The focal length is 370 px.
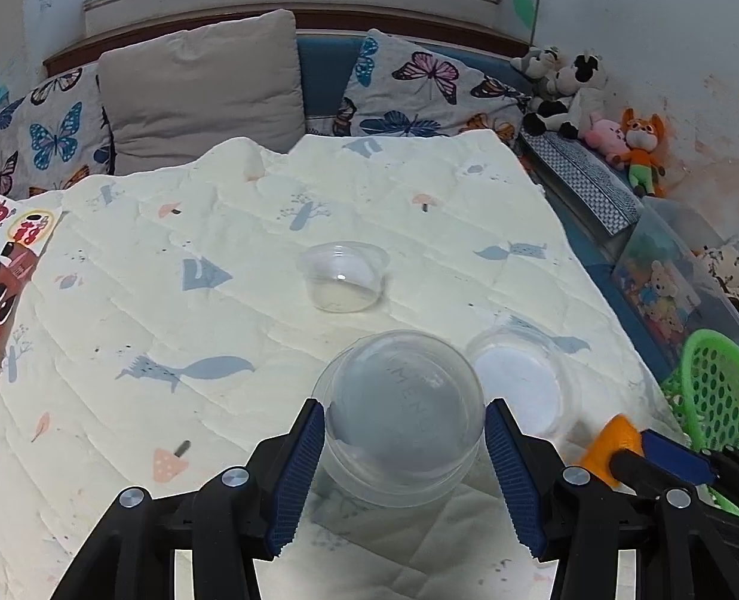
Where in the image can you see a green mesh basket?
[720, 385]

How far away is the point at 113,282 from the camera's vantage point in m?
0.270

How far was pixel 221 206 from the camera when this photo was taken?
1.134 ft

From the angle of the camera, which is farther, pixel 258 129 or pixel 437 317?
pixel 258 129

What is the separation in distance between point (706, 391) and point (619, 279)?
0.523m

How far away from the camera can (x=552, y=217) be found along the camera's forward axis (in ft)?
1.301

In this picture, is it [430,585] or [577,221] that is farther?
[577,221]

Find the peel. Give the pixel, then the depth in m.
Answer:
[612, 442], 0.160 m

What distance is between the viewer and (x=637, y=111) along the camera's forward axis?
0.855 m

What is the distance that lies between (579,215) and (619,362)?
0.872m

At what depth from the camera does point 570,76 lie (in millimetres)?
938

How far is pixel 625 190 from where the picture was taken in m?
0.827

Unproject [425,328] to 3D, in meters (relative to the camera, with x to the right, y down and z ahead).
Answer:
(0.042, 0.022, 0.277)

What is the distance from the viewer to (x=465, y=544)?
0.175m

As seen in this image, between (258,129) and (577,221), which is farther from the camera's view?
(577,221)

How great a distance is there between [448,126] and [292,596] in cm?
112.4

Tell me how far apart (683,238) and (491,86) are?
0.766m

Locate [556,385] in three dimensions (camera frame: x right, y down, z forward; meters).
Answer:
(0.145, 0.066, 0.255)

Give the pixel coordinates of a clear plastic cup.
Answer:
[399, 409]

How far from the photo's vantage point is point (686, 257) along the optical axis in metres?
0.589

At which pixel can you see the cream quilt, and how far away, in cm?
[163,326], 25.0 cm
